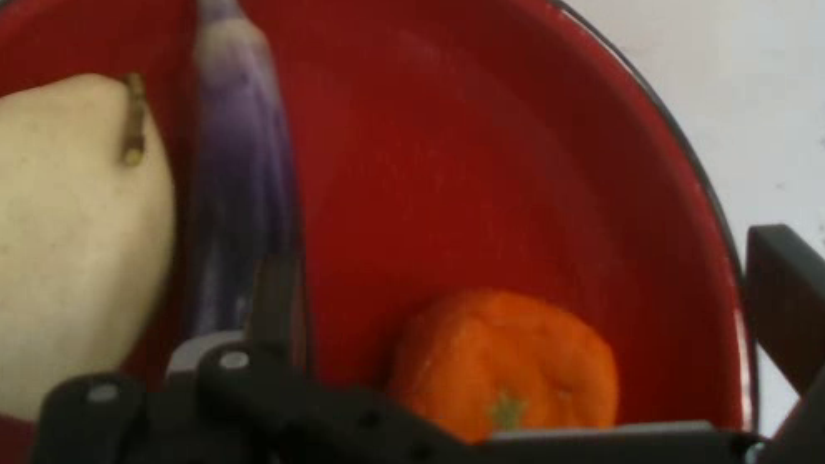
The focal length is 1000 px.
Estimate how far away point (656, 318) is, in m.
0.28
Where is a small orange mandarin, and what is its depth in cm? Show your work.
Position in the image: (509, 360)
Edges: (391, 375), (612, 351)
Size in the image = √((612 − 391)² + (375 − 351)²) = 222 px
Actual size ≈ 5.6 cm
Distance from the camera = focal length × actual size ÷ size in the image = 1000 × 5.6 ÷ 222 = 25.2 cm
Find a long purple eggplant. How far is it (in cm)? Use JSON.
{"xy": [235, 168], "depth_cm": 26.7}
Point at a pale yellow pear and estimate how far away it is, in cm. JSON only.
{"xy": [17, 243], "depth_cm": 23.6}
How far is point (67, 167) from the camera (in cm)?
24.5
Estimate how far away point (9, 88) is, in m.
0.29
